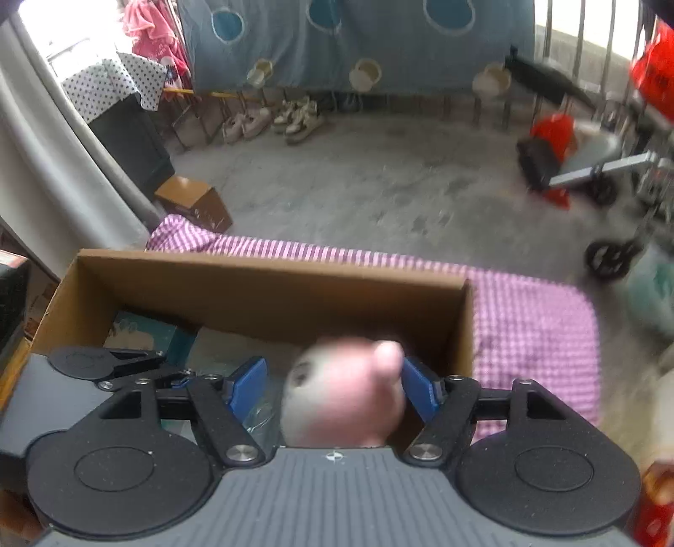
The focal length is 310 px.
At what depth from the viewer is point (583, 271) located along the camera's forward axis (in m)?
0.773

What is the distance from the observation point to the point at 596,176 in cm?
52.6

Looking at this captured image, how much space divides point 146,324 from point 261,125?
1.525 meters

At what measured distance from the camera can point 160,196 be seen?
1045 mm

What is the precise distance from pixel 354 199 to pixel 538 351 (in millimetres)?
927

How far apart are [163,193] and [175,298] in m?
1.014

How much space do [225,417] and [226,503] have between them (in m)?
0.031

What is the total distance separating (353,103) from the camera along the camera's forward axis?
4.651 ft

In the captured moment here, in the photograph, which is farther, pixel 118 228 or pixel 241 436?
pixel 118 228

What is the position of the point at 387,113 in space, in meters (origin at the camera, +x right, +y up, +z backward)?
(0.250, 0.890, -1.423)

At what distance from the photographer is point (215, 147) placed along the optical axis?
1540 millimetres

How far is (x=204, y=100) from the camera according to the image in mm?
1578

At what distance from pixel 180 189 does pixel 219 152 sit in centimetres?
57.4

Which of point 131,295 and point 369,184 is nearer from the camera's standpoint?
point 131,295

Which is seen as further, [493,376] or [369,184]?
[369,184]

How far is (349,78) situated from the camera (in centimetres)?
126.4

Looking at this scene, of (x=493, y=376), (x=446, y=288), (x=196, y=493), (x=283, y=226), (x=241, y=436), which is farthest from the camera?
(x=283, y=226)

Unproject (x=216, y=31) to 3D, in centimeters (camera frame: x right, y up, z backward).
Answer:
(-63.6, 134.5, -114.5)

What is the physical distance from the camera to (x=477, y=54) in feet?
3.112

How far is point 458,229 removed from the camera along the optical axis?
0.944m

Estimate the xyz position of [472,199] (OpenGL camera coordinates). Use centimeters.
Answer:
(47.3, 31.1, -100.9)

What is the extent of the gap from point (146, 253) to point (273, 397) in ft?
0.524

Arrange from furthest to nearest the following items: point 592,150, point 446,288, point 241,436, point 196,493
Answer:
1. point 592,150
2. point 446,288
3. point 241,436
4. point 196,493
